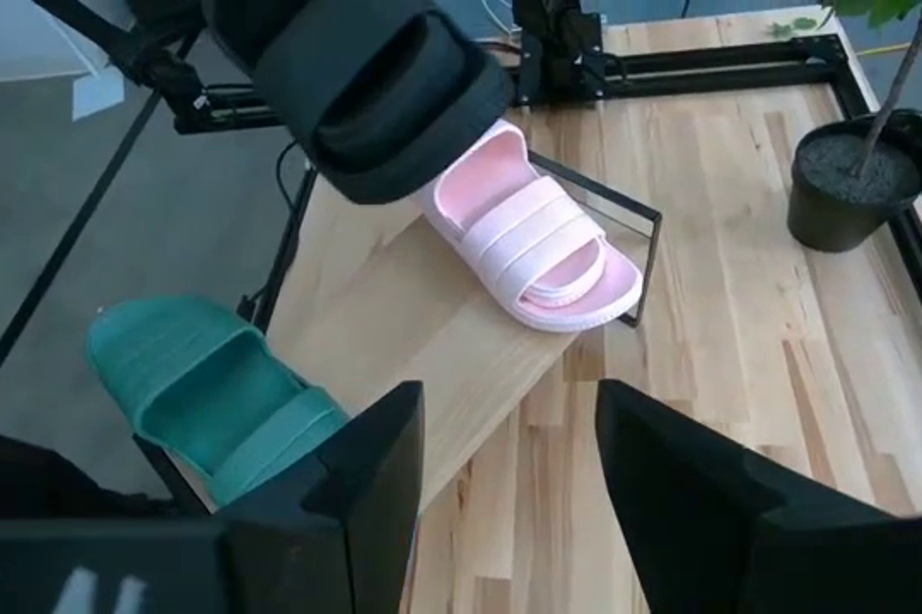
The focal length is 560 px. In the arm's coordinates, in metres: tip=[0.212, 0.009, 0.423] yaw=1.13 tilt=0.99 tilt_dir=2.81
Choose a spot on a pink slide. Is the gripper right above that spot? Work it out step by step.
Pink slide: pixel (531, 248)
Going straight down, the gripper lands: below the picture
Offset right in the picture: about 0.005 m
Offset up in the picture: about 0.241 m
Picture right, in the arm's axes = (cos(yaw), sin(yaw)) = (cos(1.13), sin(1.13)) = (0.427, 0.904)
Picture up, in the arm's axes = (-sin(yaw), cos(yaw)) = (-0.904, 0.427)
Move = offset right * picture right + offset up * picture up = 0.005 * (0.427, 0.904) + 0.241 * (-0.904, 0.427) = (-0.216, 0.107) m
Goal = tip + move = (0.212, 0.009) + (-0.216, 0.107) = (-0.004, 0.116) m
Length of the move = sqrt((-0.216)^2 + 0.107^2) = 0.241 m
Lined up (within 0.02 m)? 0.241 >= 0.02, so no
